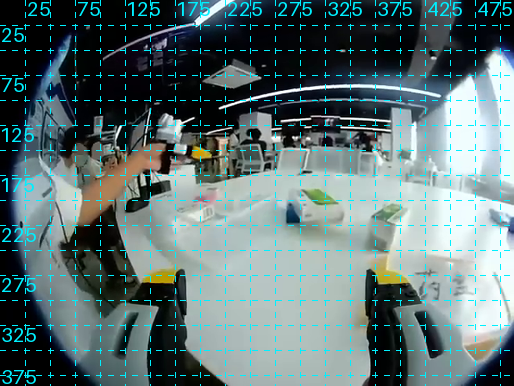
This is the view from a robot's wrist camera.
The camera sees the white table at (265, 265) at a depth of 23 centimetres.
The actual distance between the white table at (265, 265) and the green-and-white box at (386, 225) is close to 20 centimetres.
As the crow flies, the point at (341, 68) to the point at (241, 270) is 395 centimetres.
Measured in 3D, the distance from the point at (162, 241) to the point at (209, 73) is 366 centimetres.
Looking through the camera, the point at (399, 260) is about 21 centimetres away.
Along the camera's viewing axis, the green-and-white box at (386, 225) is 23 centimetres out.
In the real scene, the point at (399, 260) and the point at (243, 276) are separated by 24 centimetres, point to point.
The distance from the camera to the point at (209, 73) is 263 centimetres.
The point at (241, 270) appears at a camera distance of 22 centimetres.
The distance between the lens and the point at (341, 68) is 264 centimetres.
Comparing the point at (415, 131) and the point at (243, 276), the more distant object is the point at (415, 131).
